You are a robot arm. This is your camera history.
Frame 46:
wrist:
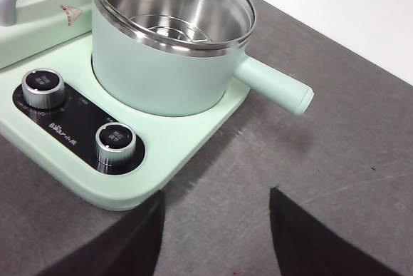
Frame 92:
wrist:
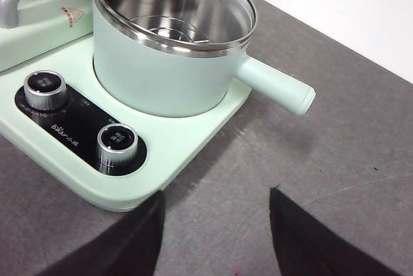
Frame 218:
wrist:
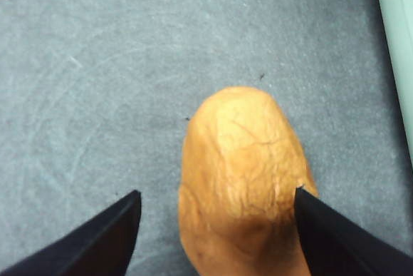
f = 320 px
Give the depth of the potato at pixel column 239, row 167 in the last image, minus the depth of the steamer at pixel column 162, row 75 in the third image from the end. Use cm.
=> -16.7
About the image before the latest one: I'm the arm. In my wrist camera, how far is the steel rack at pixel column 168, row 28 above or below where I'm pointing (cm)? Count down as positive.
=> -4.0
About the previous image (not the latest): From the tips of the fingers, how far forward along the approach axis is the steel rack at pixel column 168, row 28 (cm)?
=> 27.6
